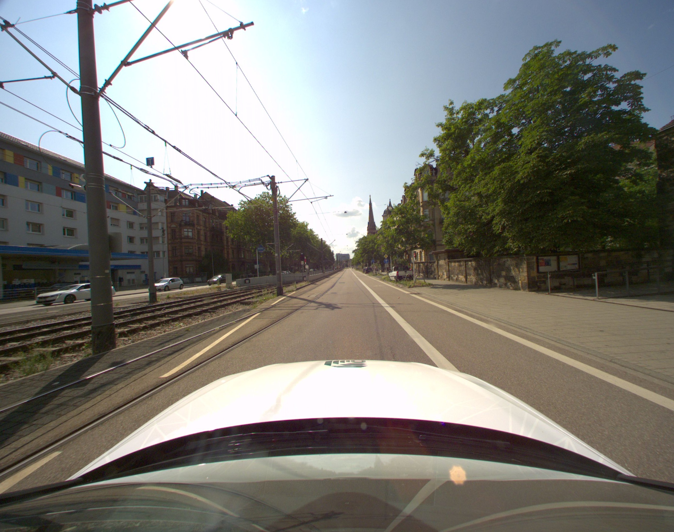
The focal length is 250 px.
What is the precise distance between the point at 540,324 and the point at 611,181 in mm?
9991

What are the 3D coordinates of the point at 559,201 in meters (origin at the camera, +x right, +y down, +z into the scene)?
(9.48, -2.70, 10.95)

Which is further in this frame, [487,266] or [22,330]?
[487,266]

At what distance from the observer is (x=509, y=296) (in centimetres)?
1050

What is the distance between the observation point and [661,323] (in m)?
5.47

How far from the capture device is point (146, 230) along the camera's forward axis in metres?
50.1

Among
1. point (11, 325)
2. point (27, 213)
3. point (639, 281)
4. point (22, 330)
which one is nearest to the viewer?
point (22, 330)

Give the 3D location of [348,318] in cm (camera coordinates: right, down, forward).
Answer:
(18, 158, 752)

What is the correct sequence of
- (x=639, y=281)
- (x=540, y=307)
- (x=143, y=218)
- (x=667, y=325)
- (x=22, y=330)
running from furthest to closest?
(x=143, y=218)
(x=639, y=281)
(x=22, y=330)
(x=540, y=307)
(x=667, y=325)

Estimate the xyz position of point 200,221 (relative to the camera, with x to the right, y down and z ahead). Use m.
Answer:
(-31.30, -9.42, 55.96)

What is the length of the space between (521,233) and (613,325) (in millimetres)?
6719

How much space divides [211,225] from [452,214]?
5921 cm

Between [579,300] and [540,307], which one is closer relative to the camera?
[540,307]

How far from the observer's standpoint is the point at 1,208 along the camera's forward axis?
3028cm

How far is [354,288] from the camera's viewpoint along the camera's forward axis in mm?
18060

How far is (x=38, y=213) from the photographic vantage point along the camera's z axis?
112 feet

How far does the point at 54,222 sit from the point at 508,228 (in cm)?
5426

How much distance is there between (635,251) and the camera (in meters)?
11.5

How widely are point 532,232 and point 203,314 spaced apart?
14522 millimetres

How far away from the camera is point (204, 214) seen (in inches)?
2282

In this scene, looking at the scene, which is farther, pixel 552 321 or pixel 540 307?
pixel 540 307

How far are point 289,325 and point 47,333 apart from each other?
7783 mm

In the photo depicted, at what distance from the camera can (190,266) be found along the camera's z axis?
5164cm
